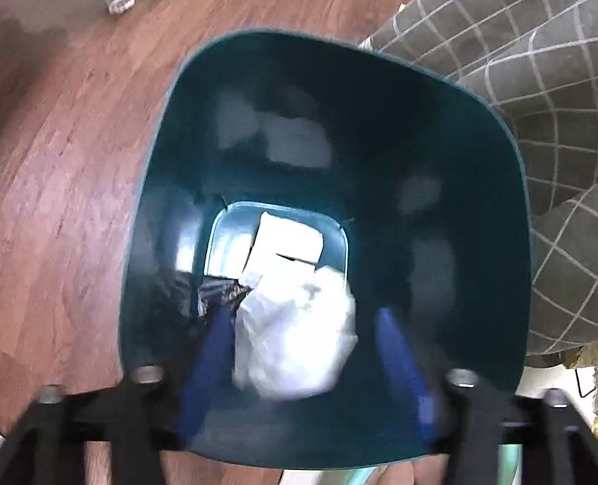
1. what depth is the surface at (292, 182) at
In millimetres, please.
379 mm
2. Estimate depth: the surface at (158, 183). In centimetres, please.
15.6 cm
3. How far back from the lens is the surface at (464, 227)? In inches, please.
9.7 in
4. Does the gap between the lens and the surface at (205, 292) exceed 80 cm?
No
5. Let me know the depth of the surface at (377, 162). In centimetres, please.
30.3 cm
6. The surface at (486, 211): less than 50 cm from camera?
Yes
